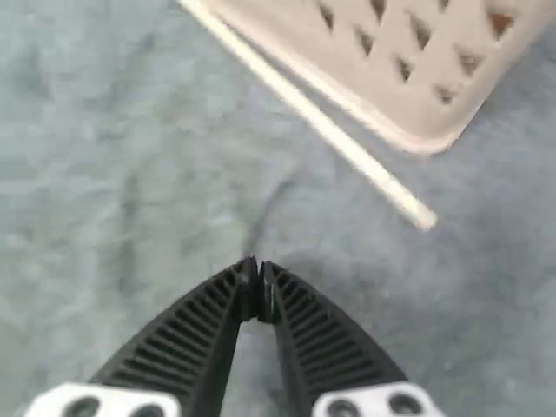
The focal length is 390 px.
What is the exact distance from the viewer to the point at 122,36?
0.185 meters

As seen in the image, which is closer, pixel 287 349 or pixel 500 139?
pixel 287 349

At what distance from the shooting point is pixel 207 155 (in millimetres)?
165

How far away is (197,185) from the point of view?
0.160 m

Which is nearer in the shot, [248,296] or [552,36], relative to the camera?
[248,296]

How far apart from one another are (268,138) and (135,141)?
0.184ft

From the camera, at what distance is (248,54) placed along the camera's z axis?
17.8cm

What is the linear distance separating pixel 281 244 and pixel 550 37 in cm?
15.7

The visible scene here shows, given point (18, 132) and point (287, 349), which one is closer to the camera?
point (287, 349)

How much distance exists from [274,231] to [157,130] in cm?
6.7

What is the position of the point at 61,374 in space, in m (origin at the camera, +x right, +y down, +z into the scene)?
(-0.075, 0.060, 0.139)

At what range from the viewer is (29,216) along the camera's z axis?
15.7 cm

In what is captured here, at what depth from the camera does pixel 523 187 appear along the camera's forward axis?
6.25 inches

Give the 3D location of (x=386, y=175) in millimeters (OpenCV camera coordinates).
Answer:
(45, -12, 160)

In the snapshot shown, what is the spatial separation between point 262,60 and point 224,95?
0.024 m

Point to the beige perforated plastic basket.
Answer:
[408,61]

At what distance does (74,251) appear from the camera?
0.153 m

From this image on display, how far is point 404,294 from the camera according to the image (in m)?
0.146
